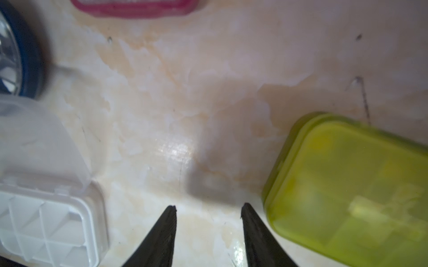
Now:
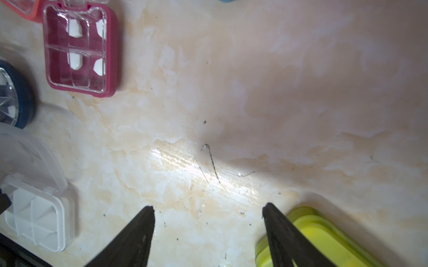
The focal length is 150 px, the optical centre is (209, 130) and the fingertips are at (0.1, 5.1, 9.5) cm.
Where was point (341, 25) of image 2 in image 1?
out of view
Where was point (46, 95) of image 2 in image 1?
[63, 47]
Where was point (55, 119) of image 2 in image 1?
[81, 82]
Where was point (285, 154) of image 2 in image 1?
out of view
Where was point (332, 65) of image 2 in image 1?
out of view
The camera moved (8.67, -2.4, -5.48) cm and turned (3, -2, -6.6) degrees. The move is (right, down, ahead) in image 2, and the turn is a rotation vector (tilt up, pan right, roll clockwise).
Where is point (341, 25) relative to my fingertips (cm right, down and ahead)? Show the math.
Match in image 1: out of view, so can't triangulate
Depth ≈ 10.1 cm
Right of the camera ≈ 8.9 cm
Down from the camera ≈ -6.6 cm
Offset = (right, down, depth) - fingertips = (8.9, -6.6, 10.1) - (0.1, 5.1, 9.5) = (8.8, -11.7, 0.6) cm
Between the fingers? no
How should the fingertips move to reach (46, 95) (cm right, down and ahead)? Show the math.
Match in image 1: (63, 47)
Lens distortion: small
With the camera's turn undone = (63, 47) rotated by (-3, 2, 6.6) degrees = (86, 45)
Parallax in y = 45 - 95 = -50 px
Pixels from centre = 45 - 130 = -85 px
Depth = (focal length × move down - pixels from centre × move ahead) / parallax = (150 × (-2.4) - (-85) × (-5.48)) / (-50) = (-360 - 465.8) / (-50) = -825.8 / (-50) = 16.5 cm
Right of the camera ≈ -18.0 cm
Down from the camera ≈ -3.6 cm
Offset = (right, down, depth) - fingertips = (-18.0, -3.6, 16.5) - (0.1, 5.1, 9.5) = (-18.1, -8.7, 7.0) cm
Between the fingers? no
